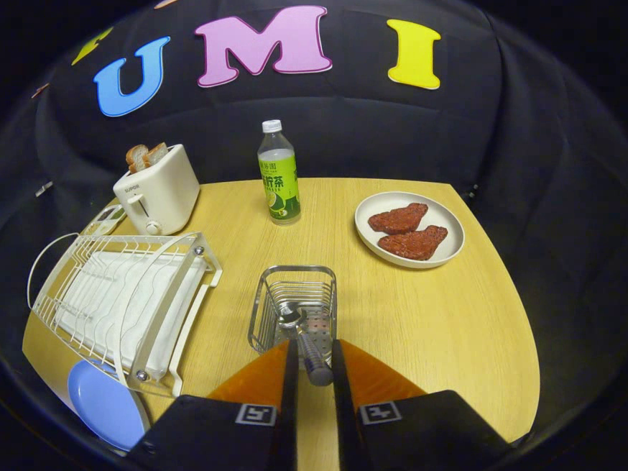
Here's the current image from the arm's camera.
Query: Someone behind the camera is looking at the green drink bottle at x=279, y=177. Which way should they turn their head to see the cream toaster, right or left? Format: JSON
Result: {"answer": "left"}
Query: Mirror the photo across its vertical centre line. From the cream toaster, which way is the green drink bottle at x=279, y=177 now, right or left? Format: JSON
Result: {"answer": "left"}
